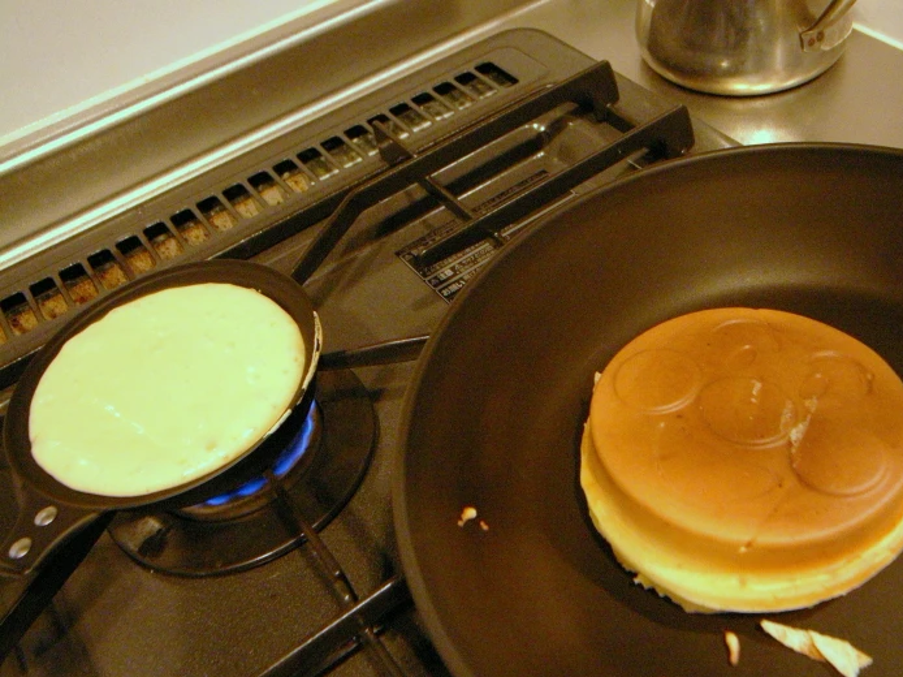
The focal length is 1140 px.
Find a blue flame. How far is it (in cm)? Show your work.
Pixel: (277, 465)
Opposite edges: (214, 507), (316, 406)
Apparent size = sqrt((316 - 214)^2 + (507 - 406)^2) = 144 px
True size ≈ 6.3 cm
Distance = focal length * true size / apparent size = 1140 * 6.3 / 144 = 49.9 cm
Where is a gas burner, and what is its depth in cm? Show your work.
Pixel: (255, 503)
Opposite edges: (151, 568), (375, 419)
Apparent size = sqrt((375 - 151)^2 + (568 - 419)^2) = 269 px
True size ≈ 11.6 cm
Distance = focal length * true size / apparent size = 1140 * 11.6 / 269 = 49.2 cm
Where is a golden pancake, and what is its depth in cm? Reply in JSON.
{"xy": [754, 460], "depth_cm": 45.5}
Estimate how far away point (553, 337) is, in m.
0.522
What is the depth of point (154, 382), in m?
0.497
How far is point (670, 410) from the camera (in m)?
0.477
